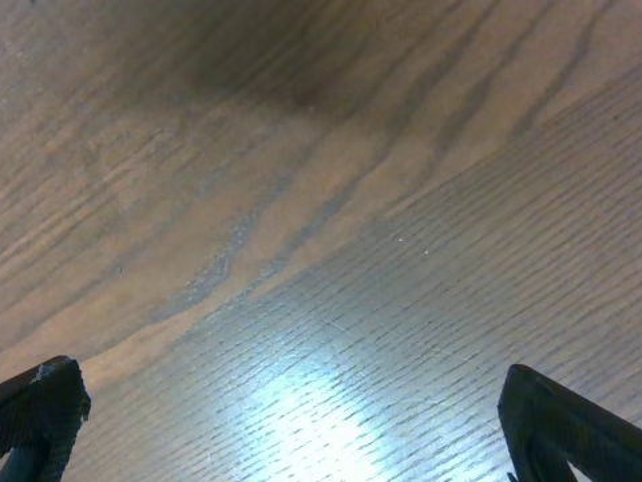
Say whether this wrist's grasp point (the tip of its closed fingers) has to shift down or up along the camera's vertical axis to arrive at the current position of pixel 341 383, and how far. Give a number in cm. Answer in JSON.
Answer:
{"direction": "down", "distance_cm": 3.5}

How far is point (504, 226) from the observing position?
8.02 inches

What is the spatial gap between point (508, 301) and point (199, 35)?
188 millimetres

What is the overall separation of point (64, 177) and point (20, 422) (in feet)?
0.529

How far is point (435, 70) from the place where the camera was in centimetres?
19.5

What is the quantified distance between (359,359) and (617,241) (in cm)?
12.8

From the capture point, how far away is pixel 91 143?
200 mm

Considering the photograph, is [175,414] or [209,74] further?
[175,414]

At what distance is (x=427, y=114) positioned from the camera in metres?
0.197

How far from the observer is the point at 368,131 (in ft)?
0.652

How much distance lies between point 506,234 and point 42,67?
9.10 inches

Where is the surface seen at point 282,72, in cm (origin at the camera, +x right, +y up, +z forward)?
(-1.8, 7.6, 19.5)

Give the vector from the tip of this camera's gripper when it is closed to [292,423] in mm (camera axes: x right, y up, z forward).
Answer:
(-7, -57, 122)

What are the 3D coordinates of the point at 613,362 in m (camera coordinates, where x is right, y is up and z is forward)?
(0.135, -0.056, 0.212)

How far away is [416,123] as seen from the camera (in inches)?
7.80

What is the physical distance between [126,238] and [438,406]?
0.172 metres

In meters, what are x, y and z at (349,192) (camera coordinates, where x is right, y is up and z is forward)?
(0.013, 0.023, 0.202)

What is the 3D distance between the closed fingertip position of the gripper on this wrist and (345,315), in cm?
11.6

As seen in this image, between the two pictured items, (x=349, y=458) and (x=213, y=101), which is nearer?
(x=213, y=101)

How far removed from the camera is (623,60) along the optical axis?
19.4 centimetres

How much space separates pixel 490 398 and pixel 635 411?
0.067m

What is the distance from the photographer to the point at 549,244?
0.672ft

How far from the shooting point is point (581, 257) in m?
0.205

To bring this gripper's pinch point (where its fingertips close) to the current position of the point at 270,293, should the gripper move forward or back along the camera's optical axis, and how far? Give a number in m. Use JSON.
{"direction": "forward", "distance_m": 0.114}
